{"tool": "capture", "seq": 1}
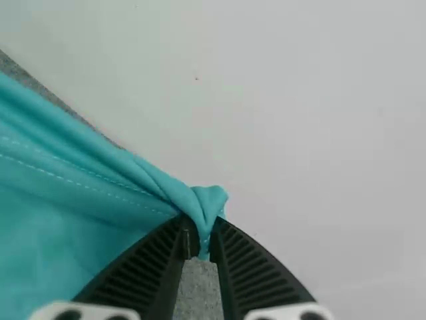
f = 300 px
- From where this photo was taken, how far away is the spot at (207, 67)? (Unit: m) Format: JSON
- {"estimate_m": 0.286}
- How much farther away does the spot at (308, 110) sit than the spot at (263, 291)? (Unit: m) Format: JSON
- {"estimate_m": 0.200}
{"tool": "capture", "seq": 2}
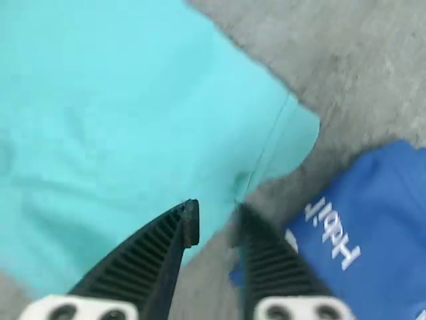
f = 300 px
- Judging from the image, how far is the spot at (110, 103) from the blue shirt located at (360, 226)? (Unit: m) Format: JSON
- {"estimate_m": 0.199}
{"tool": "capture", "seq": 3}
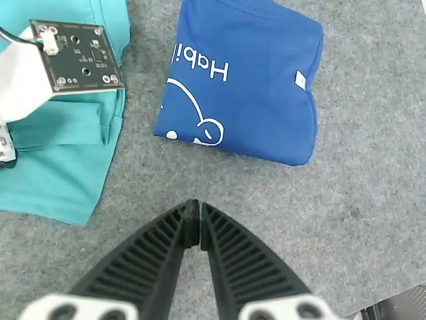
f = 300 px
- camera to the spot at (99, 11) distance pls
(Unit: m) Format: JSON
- {"estimate_m": 0.241}
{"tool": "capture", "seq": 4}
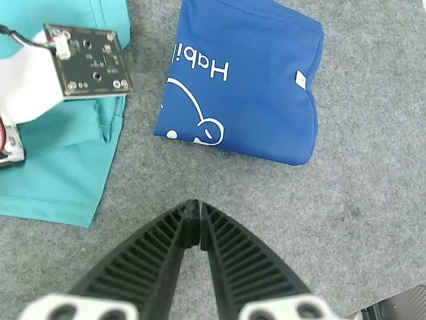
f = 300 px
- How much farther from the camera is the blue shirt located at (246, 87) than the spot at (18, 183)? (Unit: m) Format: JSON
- {"estimate_m": 0.048}
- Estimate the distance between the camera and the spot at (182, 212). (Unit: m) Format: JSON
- {"estimate_m": 0.128}
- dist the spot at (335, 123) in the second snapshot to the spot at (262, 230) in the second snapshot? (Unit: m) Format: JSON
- {"estimate_m": 0.152}
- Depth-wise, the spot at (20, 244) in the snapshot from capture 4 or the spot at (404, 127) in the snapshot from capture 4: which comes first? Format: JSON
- {"estimate": "spot at (20, 244) in the snapshot from capture 4"}
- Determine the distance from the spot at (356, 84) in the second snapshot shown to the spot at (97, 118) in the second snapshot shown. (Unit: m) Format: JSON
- {"estimate_m": 0.192}
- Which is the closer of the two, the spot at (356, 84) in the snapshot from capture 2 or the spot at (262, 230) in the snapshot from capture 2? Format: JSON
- {"estimate": "spot at (262, 230) in the snapshot from capture 2"}
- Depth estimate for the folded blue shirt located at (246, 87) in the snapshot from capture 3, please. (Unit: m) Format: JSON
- {"estimate_m": 0.294}
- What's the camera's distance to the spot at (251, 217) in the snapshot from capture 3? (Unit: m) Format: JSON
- {"estimate_m": 0.303}
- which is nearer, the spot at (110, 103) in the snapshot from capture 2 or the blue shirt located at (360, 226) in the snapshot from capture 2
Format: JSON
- {"estimate": "spot at (110, 103) in the snapshot from capture 2"}
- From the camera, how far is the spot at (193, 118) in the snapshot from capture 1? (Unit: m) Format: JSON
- {"estimate_m": 0.312}
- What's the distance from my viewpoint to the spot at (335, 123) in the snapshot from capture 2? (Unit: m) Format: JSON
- {"estimate_m": 0.233}
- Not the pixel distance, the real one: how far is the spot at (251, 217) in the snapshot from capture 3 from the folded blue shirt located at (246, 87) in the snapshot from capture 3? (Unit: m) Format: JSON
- {"estimate_m": 0.130}
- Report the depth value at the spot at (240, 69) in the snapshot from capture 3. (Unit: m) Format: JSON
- {"estimate_m": 0.297}
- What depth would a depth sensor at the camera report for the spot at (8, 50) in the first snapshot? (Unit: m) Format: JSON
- {"estimate_m": 0.295}
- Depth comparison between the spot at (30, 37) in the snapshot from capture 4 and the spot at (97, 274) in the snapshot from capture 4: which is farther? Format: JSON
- {"estimate": "spot at (30, 37) in the snapshot from capture 4"}
